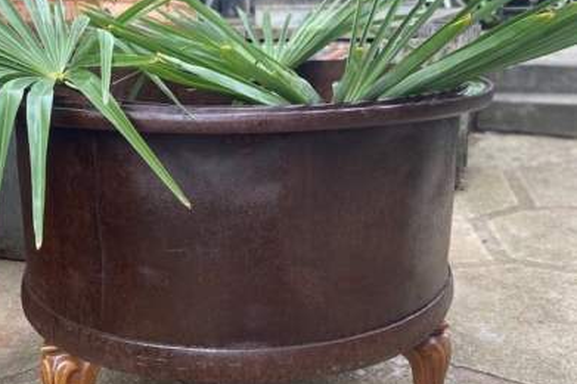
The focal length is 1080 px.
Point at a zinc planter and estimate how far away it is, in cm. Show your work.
Position in the image: (244, 248)
Edges: (22, 284), (447, 217)
Size in pixels = √((447 - 22)² + (284 - 217)²) = 430 px
Actual size ≈ 53.2 cm
Depth = focal length · actual size / size in pixels = 1080 · 53.2 / 430 = 133.6 cm
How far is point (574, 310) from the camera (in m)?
1.969
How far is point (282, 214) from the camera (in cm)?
129.7
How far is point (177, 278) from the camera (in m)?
1.321
